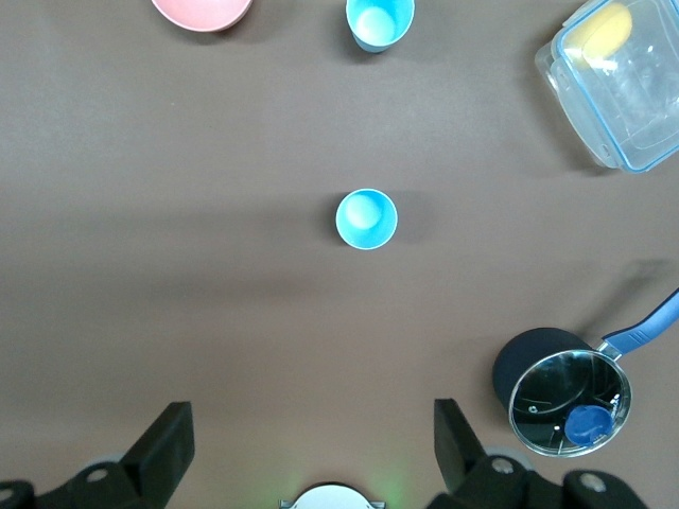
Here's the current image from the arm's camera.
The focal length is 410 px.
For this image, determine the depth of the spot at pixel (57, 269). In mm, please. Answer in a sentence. The spot at pixel (57, 269) sits 616 millimetres from the camera.
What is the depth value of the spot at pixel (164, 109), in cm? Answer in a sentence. The range from the camera to the spot at pixel (164, 109) is 55.8 centimetres.
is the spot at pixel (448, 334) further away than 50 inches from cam Nope.
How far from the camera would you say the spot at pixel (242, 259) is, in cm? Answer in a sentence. From the lens, the spot at pixel (242, 259) is about 60.9 centimetres away.
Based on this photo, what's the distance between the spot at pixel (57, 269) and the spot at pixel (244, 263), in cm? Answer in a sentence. The distance from the spot at pixel (57, 269) to the spot at pixel (244, 263) is 28.6 centimetres.
